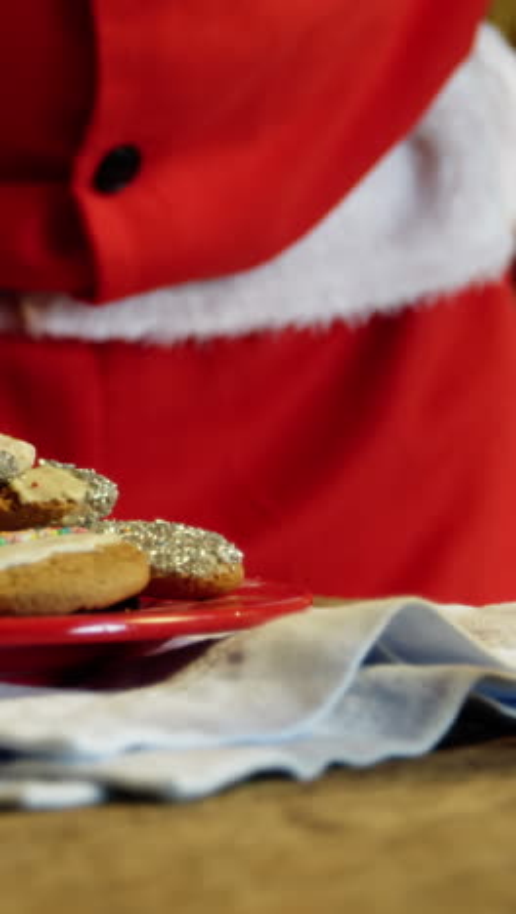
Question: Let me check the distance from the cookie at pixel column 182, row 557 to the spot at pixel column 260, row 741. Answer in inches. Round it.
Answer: They're about 5in apart.

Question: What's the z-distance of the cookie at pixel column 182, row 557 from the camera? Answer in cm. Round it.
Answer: It's 69cm away.

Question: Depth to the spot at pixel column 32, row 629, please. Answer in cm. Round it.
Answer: 61cm, roughly.

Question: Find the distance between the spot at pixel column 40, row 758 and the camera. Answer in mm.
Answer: Looks like 558mm.

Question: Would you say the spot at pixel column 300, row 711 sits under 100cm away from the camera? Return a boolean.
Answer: true

